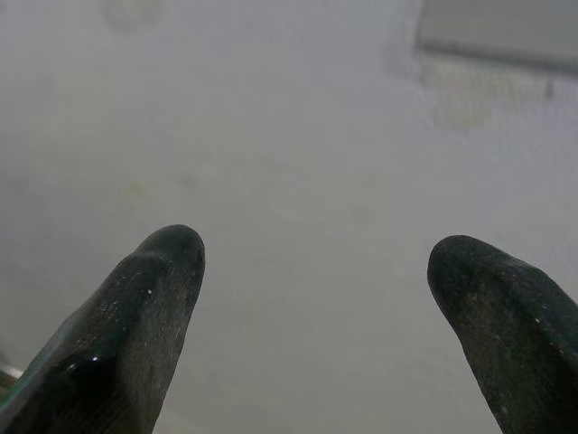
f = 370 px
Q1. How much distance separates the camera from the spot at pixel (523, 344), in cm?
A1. 6.6

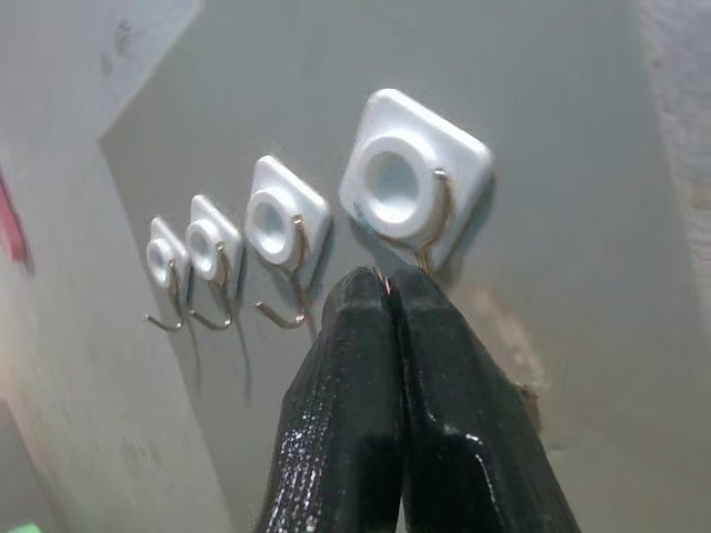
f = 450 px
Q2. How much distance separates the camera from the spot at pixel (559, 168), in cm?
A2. 9.5

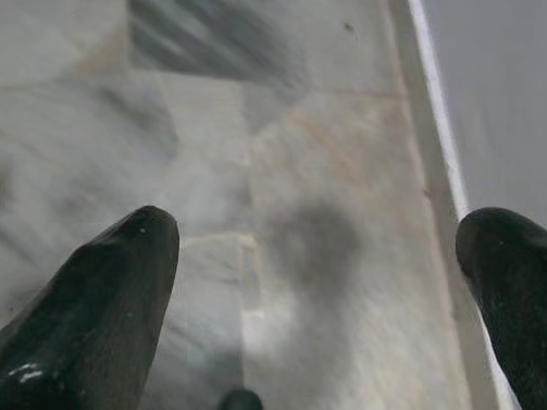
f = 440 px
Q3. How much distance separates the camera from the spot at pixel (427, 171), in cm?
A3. 73.8

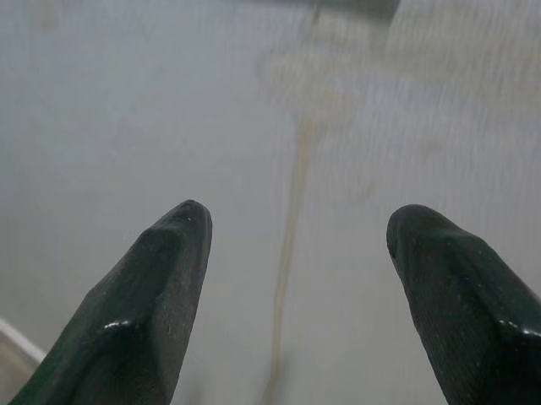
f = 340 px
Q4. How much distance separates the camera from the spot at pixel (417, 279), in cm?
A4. 8.2

